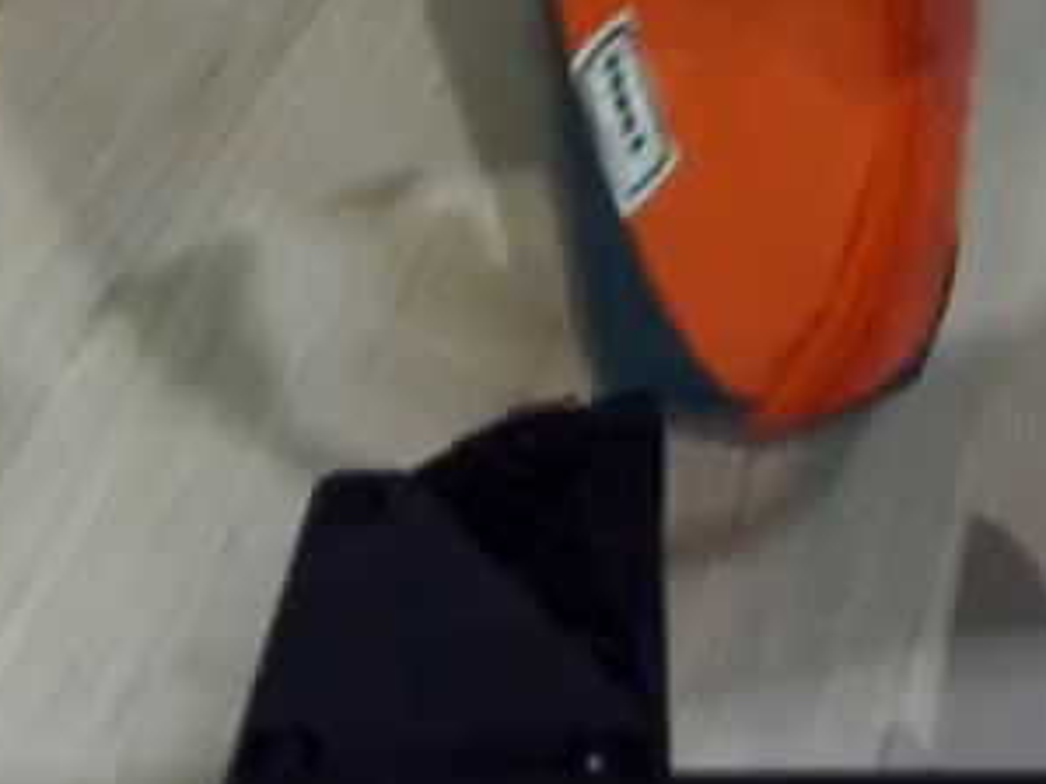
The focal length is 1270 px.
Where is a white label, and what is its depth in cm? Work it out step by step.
Position in the image: (610, 68)
Edge pixels: (600, 34), (650, 198)
Size in pixels = sqrt((650 - 600)^2 + (198 - 34)^2) = 171 px
Physical size: about 3.7 cm
Distance from the camera = focal length * physical size / size in pixels = 1270 * 3.7 / 171 = 27.5 cm
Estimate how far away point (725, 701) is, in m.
0.259
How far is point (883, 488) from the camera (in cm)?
28.9
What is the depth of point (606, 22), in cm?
26.2
